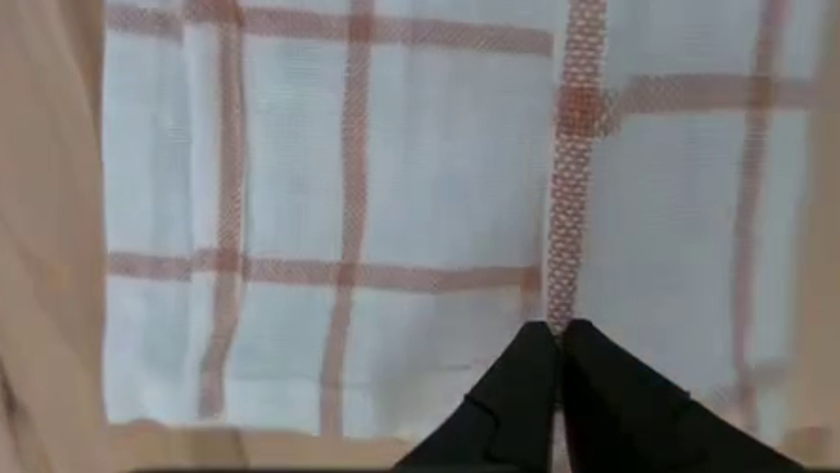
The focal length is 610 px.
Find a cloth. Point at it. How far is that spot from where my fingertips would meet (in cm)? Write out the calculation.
Where the fingertips would meet: at (563, 355), depth: about 11.0 cm
Cloth: at (456, 99), depth: about 16.3 cm
Ahead = object depth - fingertip depth = 16.3 - 11.0 = 5.3 cm
Right of the fingertips: about -2.3 cm
Down from the fingertips: about -5.9 cm
Total distance = sqrt(ahead^2 + right^2 + down^2) = sqrt(5.3^2 + (-2.3)^2 + (-5.9)^2) = 8.3 cm
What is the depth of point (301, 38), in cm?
15.7
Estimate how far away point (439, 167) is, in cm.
16.7
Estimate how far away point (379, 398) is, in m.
0.182
